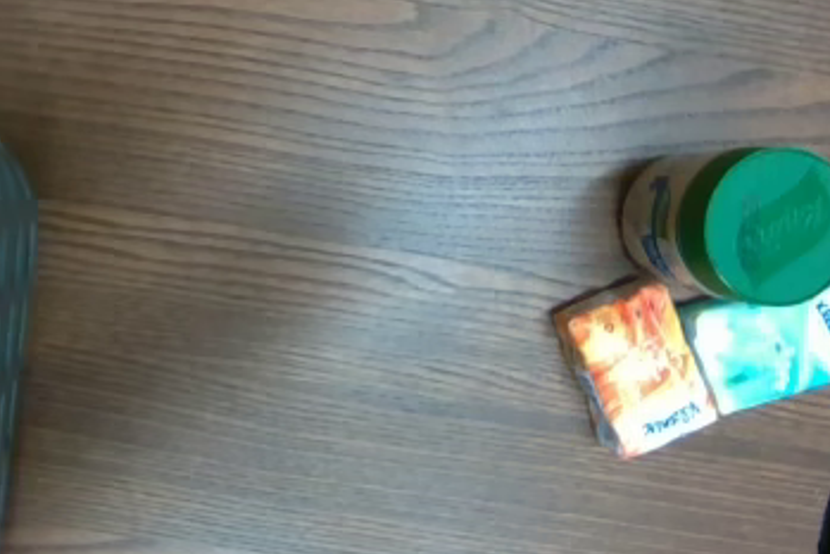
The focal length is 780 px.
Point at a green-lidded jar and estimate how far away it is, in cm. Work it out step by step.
Location: (740, 217)
Opposite edges: (739, 148), (739, 298)
Apparent size = 298 - 148 = 150 px
Real size: about 6.1 cm
Distance = focal length * real size / apparent size = 780 * 6.1 / 150 = 31.7 cm
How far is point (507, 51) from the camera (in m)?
0.385
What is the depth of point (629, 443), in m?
0.369
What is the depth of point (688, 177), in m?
0.333
